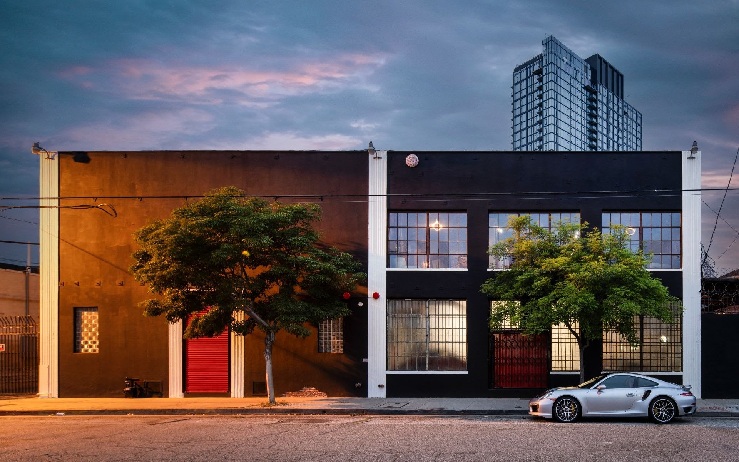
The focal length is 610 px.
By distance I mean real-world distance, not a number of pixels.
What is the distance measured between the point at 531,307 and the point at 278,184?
951 cm

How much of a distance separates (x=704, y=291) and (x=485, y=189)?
7981 millimetres

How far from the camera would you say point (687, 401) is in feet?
48.5

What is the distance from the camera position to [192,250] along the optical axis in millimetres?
17547

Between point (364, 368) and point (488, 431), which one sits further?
point (364, 368)

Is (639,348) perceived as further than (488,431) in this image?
Yes

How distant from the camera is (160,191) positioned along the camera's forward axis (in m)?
21.7

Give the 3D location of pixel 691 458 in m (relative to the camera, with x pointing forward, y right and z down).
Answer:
(10.76, 5.67, 4.01)

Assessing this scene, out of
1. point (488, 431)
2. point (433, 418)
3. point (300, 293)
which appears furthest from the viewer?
point (300, 293)

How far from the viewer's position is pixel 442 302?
68.9 feet

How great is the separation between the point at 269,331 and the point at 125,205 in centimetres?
771

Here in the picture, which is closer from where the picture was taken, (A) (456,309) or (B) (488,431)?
(B) (488,431)

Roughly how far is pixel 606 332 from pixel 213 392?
13.0 meters

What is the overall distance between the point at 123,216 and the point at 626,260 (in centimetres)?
1668

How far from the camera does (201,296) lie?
1842 centimetres

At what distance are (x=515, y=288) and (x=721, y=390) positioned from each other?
7818 millimetres

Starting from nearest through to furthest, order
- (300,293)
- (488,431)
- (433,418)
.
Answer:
(488,431)
(433,418)
(300,293)

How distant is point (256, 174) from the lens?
2153 cm

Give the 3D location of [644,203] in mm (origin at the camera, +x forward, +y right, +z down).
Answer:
(20672, 9309, -919)

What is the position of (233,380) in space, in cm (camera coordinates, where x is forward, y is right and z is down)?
(2083, -464, 509)

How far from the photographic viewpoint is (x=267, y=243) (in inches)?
677

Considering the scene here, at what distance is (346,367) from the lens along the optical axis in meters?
20.6

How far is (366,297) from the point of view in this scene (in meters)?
20.9
